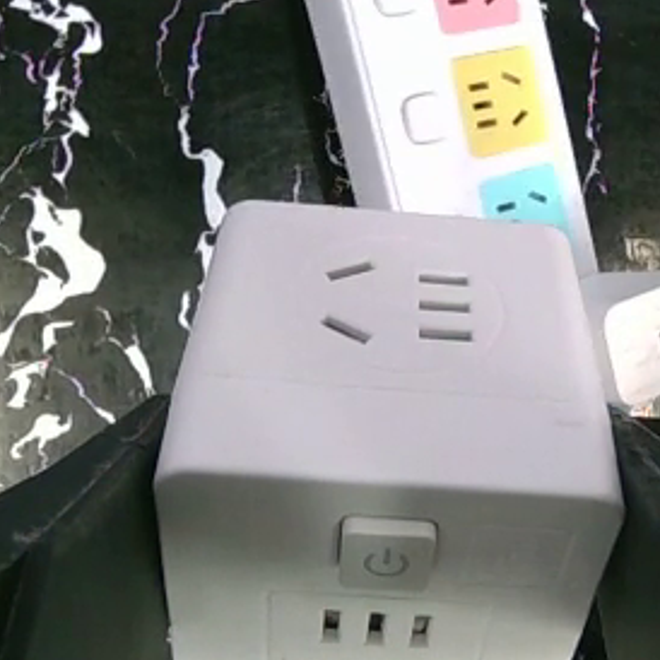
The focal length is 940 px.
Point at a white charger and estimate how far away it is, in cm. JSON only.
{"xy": [386, 482], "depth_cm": 11.3}
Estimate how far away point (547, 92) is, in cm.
32.1
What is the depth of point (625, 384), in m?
0.277
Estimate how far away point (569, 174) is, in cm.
32.6
